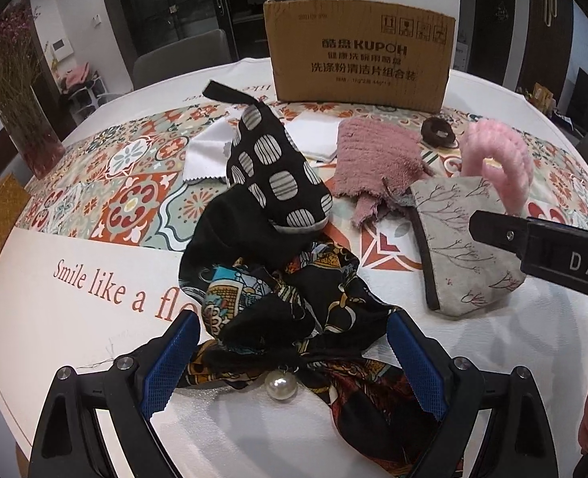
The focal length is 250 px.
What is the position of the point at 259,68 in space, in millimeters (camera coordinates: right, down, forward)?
(-76, -379, 453)

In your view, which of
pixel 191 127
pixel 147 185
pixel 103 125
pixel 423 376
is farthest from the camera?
pixel 103 125

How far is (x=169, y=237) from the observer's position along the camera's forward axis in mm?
188

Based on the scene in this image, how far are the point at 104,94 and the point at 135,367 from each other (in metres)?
2.13

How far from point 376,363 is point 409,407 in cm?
3.0

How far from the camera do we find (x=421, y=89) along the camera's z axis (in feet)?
0.81

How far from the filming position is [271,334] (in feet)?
0.34

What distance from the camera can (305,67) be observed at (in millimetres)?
258

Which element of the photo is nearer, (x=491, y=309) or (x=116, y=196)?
(x=491, y=309)

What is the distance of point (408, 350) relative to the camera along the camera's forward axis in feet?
0.27

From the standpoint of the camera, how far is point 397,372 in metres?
0.10

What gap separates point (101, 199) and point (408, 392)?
35.5cm

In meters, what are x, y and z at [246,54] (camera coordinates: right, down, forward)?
(-0.636, -2.505, 2.625)

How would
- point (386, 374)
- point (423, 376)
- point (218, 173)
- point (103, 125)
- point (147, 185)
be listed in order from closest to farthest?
1. point (423, 376)
2. point (386, 374)
3. point (218, 173)
4. point (147, 185)
5. point (103, 125)

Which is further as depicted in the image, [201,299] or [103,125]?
[103,125]

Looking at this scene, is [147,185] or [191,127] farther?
[191,127]

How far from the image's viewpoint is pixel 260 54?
2.62 m

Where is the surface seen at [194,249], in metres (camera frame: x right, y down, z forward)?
(-0.058, 0.006, 0.137)

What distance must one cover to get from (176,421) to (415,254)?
0.624 ft

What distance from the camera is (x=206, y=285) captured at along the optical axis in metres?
0.12

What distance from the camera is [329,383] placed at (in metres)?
0.10

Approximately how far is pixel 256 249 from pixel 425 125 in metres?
0.23

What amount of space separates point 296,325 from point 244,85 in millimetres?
438
